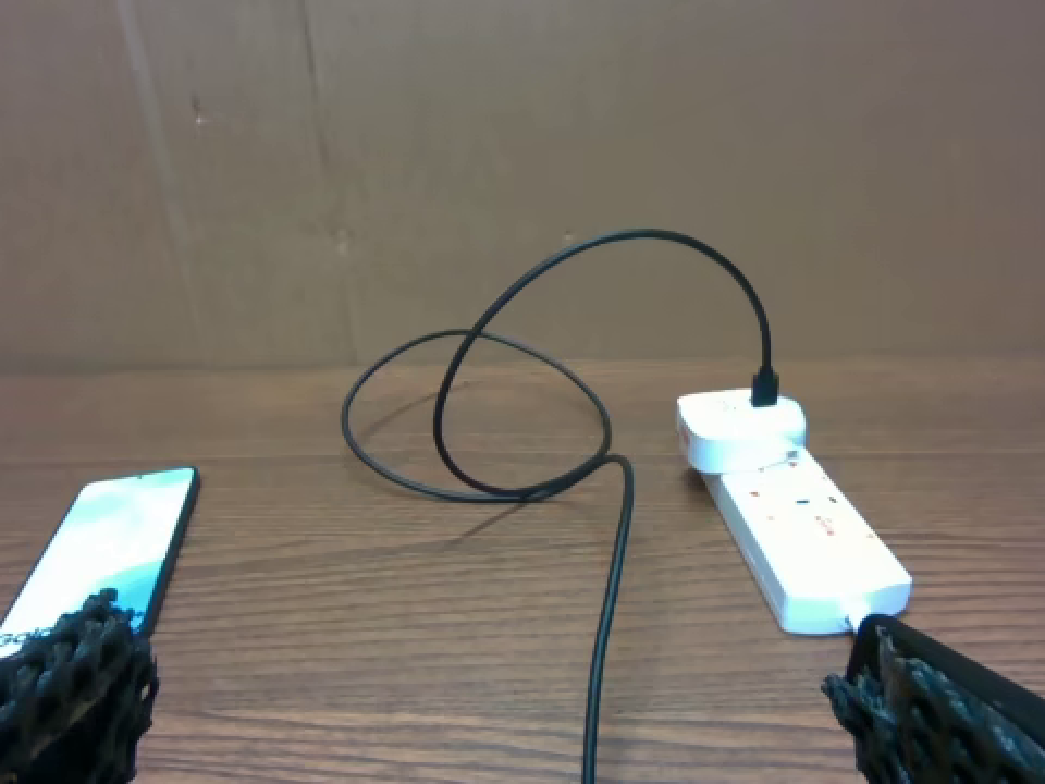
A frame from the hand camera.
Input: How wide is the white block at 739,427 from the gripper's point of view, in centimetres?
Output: Roughly 4.9 centimetres
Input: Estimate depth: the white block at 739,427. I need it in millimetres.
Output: Roughly 404 millimetres
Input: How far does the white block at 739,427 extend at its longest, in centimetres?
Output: Roughly 7.1 centimetres
